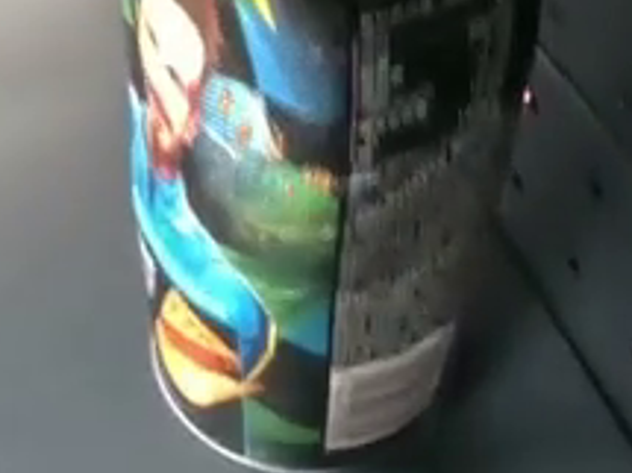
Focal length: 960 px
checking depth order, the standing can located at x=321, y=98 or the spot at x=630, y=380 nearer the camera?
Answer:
standing can located at x=321, y=98
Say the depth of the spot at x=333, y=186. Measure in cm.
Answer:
13.0
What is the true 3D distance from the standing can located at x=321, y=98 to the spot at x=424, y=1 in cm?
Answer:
1.8
